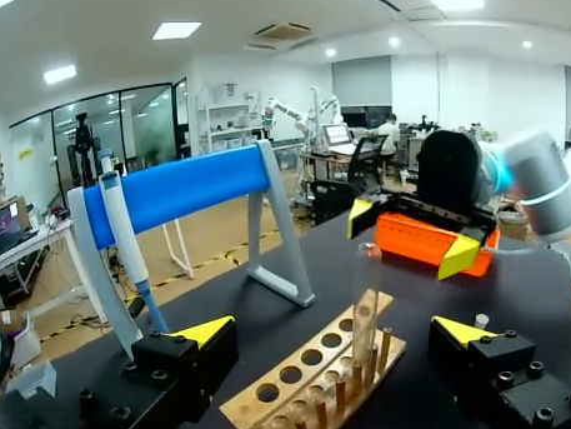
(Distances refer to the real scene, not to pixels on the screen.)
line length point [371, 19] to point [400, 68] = 205 cm.
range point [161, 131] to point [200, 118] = 146 cm.
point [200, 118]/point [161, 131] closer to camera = Point [200, 118].
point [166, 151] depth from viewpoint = 543 cm.
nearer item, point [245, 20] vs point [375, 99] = Point [245, 20].
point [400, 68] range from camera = 461 cm.
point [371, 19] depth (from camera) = 295 cm.
